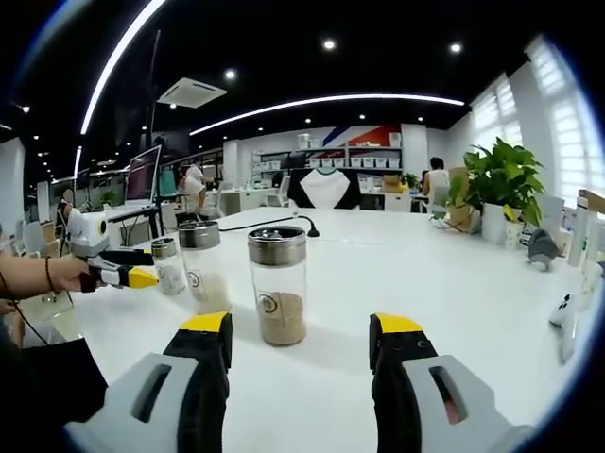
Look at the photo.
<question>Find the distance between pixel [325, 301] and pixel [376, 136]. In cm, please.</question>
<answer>534.4 centimetres</answer>
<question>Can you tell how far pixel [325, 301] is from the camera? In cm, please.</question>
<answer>27.0 centimetres</answer>
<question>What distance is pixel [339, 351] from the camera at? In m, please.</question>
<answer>0.174 metres</answer>
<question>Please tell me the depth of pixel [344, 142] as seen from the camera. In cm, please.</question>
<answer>493.4 centimetres</answer>
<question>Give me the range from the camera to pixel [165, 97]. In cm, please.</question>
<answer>214.5 centimetres</answer>
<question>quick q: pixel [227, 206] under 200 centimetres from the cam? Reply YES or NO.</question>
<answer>NO</answer>
